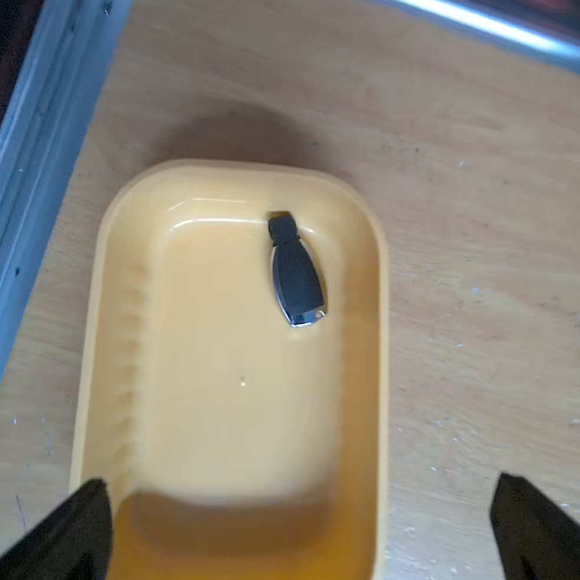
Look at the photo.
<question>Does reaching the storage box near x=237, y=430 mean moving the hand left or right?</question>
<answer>Pretty sure it's left.</answer>
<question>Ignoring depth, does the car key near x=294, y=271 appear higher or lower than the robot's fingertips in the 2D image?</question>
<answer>The car key near x=294, y=271 is higher in the 2D image.</answer>
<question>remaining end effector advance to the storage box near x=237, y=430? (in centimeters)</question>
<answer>Still 13.6 cm.</answer>
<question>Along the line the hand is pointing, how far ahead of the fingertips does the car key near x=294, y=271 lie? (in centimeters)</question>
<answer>Something like 18.8 cm.</answer>
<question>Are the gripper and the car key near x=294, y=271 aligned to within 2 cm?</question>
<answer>No.</answer>
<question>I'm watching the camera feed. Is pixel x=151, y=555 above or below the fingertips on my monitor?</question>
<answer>Pixel x=151, y=555 appears below the fingertips in the camera image.</answer>
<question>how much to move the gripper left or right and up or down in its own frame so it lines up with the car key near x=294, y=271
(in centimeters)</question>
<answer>In the gripper's frame, pointing the fingers straight at the car key near x=294, y=271 calls for a shift of 0.2 cm left and 3.8 cm down.</answer>
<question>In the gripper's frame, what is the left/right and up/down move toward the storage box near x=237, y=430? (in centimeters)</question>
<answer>The gripper should go 4.1 cm left and 12.7 cm down.</answer>
